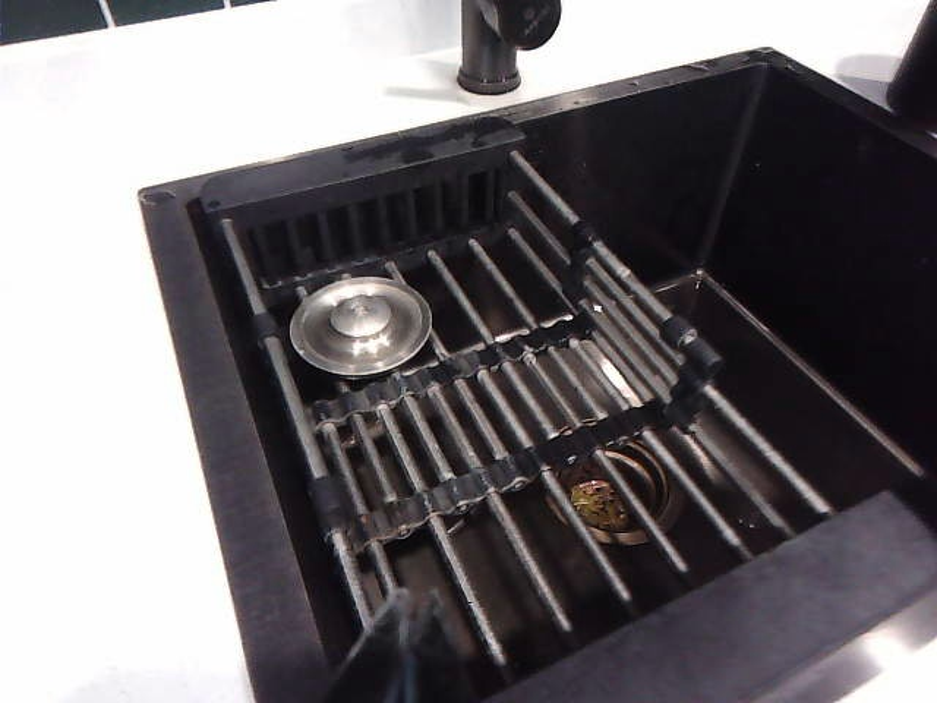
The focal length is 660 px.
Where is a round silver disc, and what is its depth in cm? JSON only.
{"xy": [362, 325], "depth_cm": 40.1}
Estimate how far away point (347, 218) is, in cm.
43.4
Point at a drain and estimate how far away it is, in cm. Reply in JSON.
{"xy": [600, 506], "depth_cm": 53.8}
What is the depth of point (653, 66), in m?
0.535
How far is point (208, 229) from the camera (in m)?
0.397
